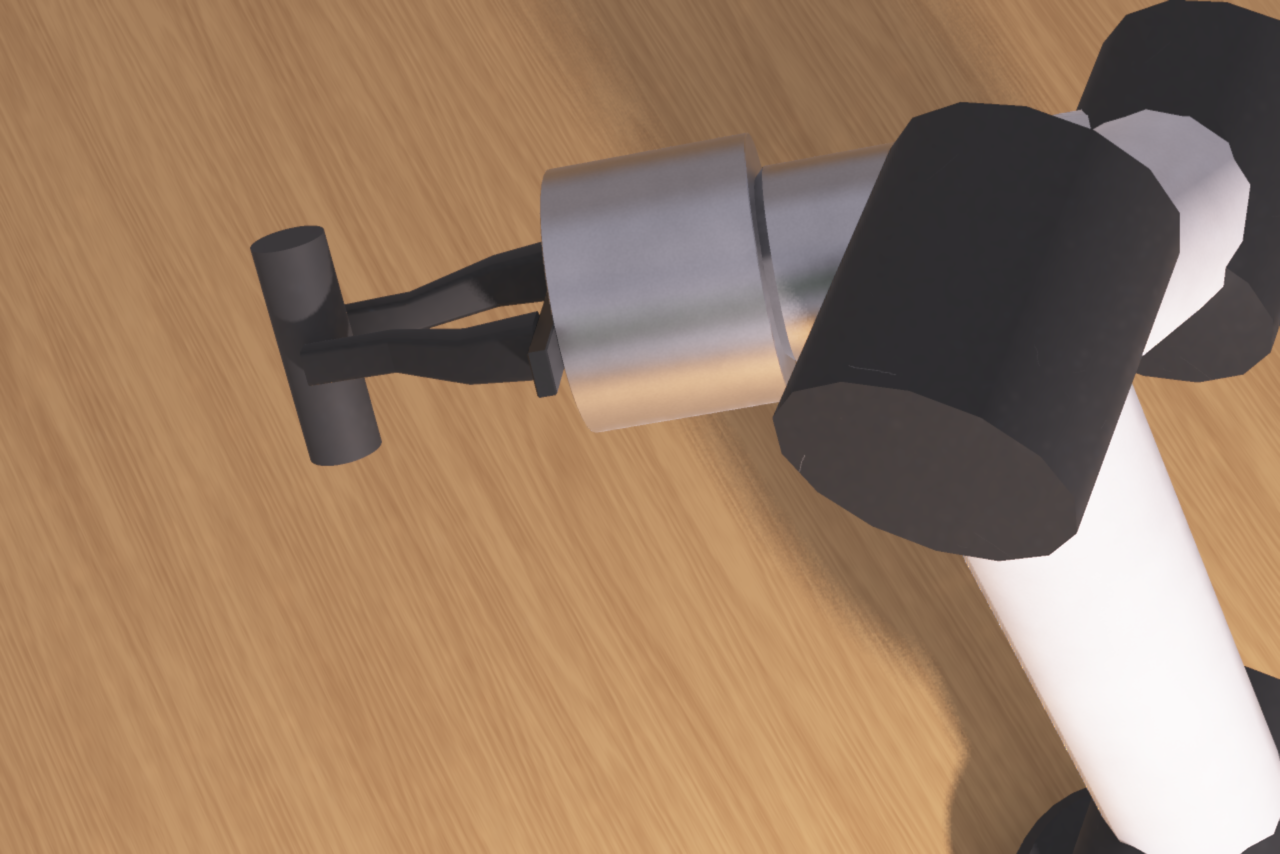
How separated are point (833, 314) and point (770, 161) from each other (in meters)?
0.52

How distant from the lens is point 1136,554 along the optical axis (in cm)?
64.7

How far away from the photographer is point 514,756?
3.178ft

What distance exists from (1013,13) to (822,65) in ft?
0.31

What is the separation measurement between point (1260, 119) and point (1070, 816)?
1.063ft

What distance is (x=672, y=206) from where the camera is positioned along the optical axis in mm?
719

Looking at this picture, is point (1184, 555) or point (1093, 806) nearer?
point (1184, 555)

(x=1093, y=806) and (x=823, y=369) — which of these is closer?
(x=823, y=369)

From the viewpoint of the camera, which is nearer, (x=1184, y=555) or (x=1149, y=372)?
(x=1184, y=555)

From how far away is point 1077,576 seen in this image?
2.108 ft

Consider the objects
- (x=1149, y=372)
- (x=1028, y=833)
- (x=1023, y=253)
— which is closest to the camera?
(x=1023, y=253)

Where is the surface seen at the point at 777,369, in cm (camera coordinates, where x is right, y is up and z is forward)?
(4.1, 1.7, 72.6)

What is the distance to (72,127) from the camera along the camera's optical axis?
1.09 meters

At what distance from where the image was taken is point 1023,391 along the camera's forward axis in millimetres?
561

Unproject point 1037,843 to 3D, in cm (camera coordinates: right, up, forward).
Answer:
(14.9, -15.6, 92.0)

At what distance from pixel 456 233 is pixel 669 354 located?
369 millimetres

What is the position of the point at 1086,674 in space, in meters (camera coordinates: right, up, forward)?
(0.124, -0.069, 0.684)

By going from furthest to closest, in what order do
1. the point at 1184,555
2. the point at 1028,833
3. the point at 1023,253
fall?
the point at 1028,833 → the point at 1184,555 → the point at 1023,253

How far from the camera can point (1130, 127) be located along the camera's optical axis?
0.69m

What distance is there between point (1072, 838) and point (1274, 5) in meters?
0.43

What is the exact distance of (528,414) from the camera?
1036 mm

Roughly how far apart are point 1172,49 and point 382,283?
0.44 m

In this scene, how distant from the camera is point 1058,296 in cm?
57.2
